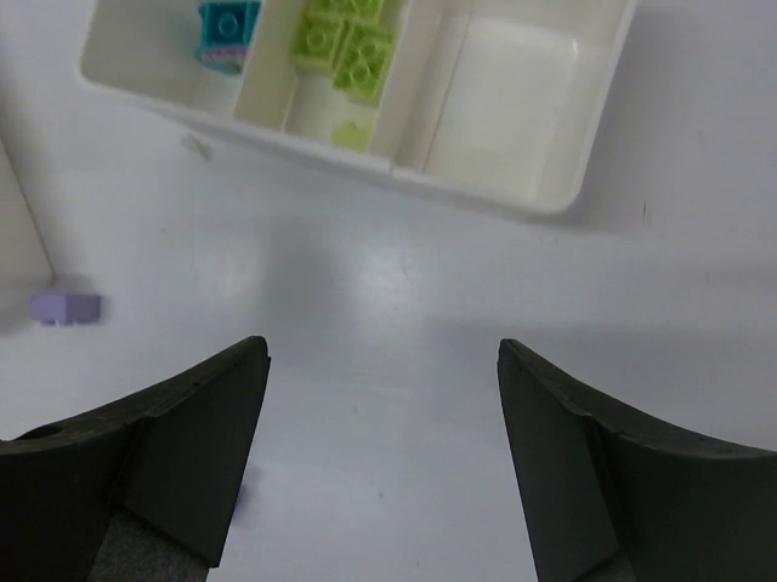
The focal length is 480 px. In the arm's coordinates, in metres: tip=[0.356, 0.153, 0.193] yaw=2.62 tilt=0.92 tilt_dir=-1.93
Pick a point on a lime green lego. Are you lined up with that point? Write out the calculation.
Lime green lego: pixel (349, 136)
Going straight down, the gripper lands at: (447, 324)
Gap right in the picture ≈ -0.057 m
Gap up in the picture ≈ 0.119 m
Picture right, in the arm's axes = (cos(yaw), sin(yaw)) = (cos(2.62), sin(2.62)) = (-0.867, 0.498)
Picture up, in the arm's axes = (-sin(yaw), cos(yaw)) = (-0.498, -0.867)
Move = gap right × picture right + gap up × picture up = -0.057 × (-0.867, 0.498) + 0.119 × (-0.498, -0.867) = (-0.010, -0.132) m
Goal = tip + move = (0.356, 0.153) + (-0.010, -0.132) = (0.346, 0.021) m
Length of the move = √((-0.010)² + (-0.132)²) = 0.132 m
Lined up (within 0.02 m)? 0.132 ≥ 0.02, so no
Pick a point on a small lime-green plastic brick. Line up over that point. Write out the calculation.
Small lime-green plastic brick: pixel (368, 47)
Going straight down, the gripper lands at: (447, 324)
Gap right in the picture ≈ -0.049 m
Gap up in the picture ≈ 0.183 m
Picture right, in the arm's axes = (cos(yaw), sin(yaw)) = (cos(2.62), sin(2.62)) = (-0.867, 0.498)
Picture up, in the arm's axes = (-sin(yaw), cos(yaw)) = (-0.498, -0.867)
Move = gap right × picture right + gap up × picture up = -0.049 × (-0.867, 0.498) + 0.183 × (-0.498, -0.867) = (-0.049, -0.183) m
Goal = tip + move = (0.356, 0.153) + (-0.049, -0.183) = (0.307, -0.030) m
Length of the move = √((-0.049)² + (-0.183)²) = 0.189 m
Lined up before moving (within 0.02 m)? 0.189 ≥ 0.02, so no
